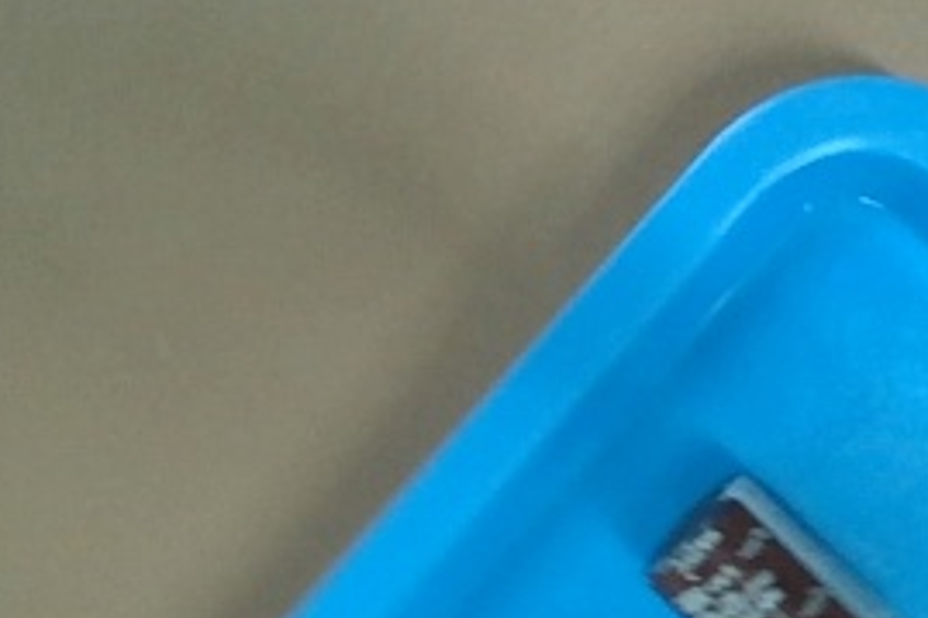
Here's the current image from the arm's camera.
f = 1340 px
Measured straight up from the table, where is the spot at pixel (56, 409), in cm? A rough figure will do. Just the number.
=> 0
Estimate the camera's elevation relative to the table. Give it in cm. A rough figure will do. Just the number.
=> 27
